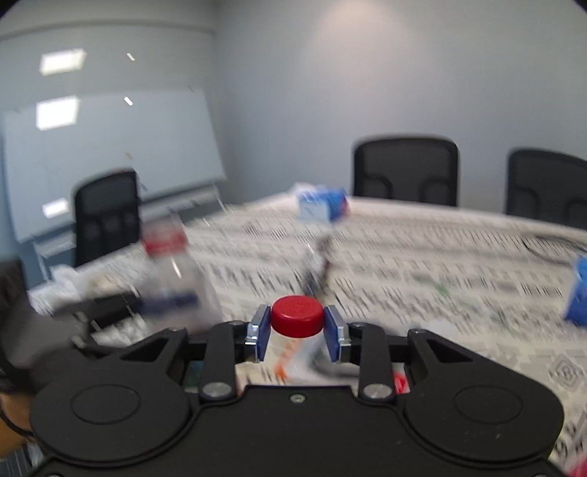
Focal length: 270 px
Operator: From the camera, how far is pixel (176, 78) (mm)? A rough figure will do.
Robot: 1893 mm
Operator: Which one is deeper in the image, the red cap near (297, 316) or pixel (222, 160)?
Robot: pixel (222, 160)
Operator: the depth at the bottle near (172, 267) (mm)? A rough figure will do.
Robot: 170 mm
